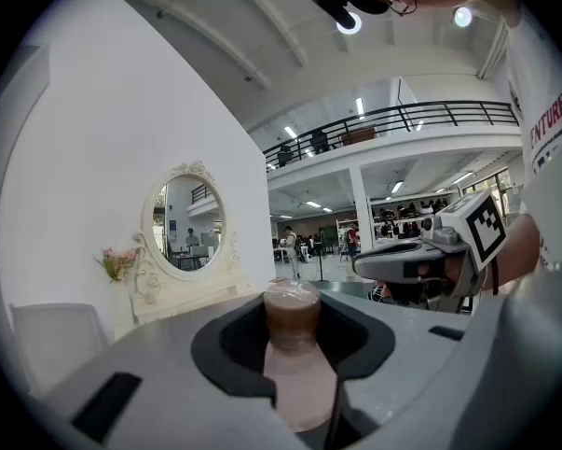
[request] When you look at this picture and think about how far things are from the camera, which would you say is nearer, the spot at [398, 151] or the bottle?
[reply] the bottle
